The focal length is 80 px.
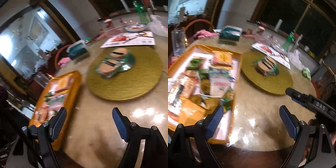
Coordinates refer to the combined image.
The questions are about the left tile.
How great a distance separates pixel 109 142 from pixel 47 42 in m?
1.698

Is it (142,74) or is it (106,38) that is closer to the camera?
(142,74)

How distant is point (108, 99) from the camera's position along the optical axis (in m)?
0.222

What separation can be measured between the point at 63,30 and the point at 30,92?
134.1 cm

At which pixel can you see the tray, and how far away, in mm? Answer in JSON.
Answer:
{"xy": [76, 82], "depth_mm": 294}

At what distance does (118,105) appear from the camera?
206 millimetres

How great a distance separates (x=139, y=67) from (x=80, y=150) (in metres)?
0.320

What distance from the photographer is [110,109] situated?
213 millimetres

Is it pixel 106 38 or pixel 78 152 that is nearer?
pixel 78 152

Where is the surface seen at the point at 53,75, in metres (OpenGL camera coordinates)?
(-0.261, 0.078, -0.657)

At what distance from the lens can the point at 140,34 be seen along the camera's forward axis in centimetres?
31.6

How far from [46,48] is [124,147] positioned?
5.477ft

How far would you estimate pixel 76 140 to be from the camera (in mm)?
205

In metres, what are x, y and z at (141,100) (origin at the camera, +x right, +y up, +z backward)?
(0.154, -0.044, -0.169)

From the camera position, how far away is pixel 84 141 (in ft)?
0.621

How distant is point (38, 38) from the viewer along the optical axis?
2393 millimetres

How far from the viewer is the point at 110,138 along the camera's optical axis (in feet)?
0.521

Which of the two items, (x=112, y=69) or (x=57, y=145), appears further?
(x=112, y=69)
